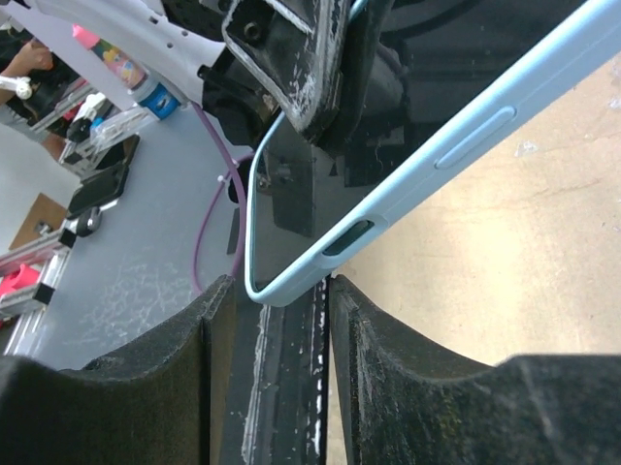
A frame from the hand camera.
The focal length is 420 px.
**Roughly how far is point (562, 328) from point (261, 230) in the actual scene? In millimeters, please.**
221

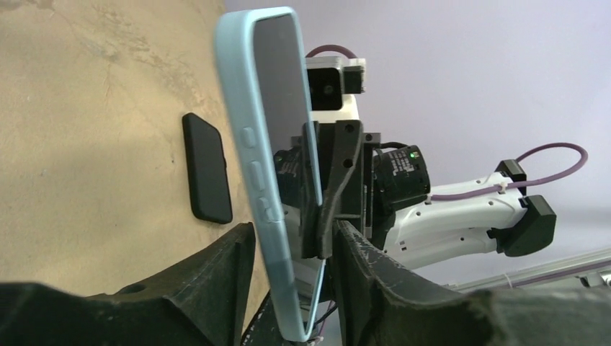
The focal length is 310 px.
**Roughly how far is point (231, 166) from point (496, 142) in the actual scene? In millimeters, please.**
610

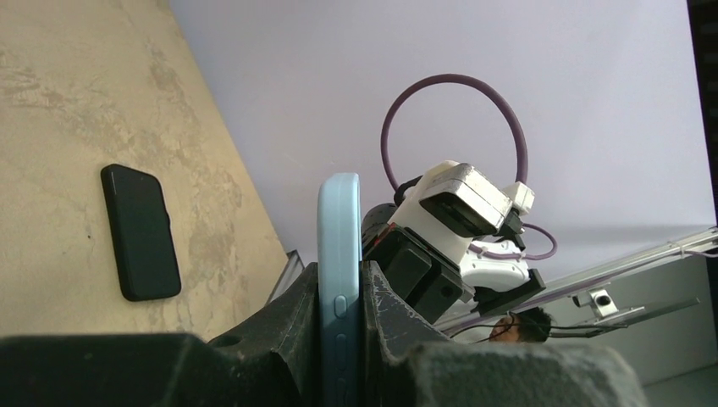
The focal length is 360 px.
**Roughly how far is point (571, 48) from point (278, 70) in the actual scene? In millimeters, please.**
584

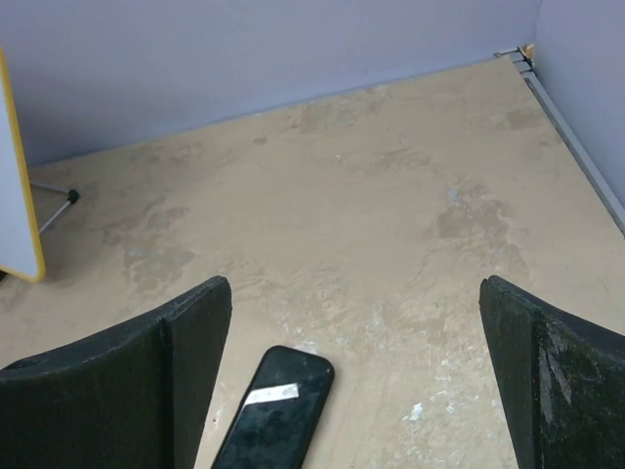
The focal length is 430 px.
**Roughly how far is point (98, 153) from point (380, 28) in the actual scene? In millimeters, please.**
501

